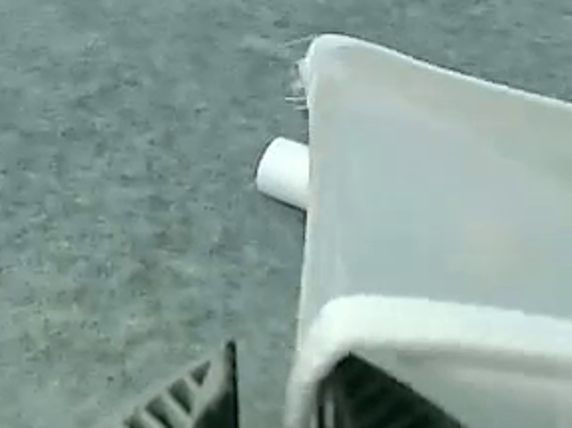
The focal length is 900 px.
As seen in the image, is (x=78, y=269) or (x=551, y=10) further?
(x=551, y=10)

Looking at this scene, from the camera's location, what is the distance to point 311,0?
0.338 m

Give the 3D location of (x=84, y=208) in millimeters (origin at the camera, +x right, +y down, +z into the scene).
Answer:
(-59, -2, 269)

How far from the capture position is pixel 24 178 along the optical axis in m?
0.278

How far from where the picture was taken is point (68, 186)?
275mm

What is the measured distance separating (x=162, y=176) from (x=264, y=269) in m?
0.049

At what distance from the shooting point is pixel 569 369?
0.412 ft

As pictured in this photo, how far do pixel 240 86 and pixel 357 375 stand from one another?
20.1cm

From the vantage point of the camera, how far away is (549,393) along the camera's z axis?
13.1 centimetres

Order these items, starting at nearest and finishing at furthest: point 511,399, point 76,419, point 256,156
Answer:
point 511,399
point 76,419
point 256,156

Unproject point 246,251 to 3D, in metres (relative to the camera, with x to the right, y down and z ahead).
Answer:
(-0.011, 0.011, 0.257)

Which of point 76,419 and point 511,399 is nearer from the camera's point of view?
point 511,399

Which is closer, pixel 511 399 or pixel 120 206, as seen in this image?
pixel 511 399

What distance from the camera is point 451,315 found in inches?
4.89

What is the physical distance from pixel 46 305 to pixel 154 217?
0.041 m

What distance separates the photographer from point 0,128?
0.959 feet

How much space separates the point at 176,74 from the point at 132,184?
0.172 ft

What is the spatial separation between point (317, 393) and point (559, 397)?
0.122ft

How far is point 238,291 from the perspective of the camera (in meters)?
0.247

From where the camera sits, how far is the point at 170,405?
0.362 feet

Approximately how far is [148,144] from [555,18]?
0.159m

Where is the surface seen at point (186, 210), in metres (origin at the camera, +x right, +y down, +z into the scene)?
(-0.030, -0.001, 0.269)

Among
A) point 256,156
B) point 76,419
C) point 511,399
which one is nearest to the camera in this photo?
point 511,399
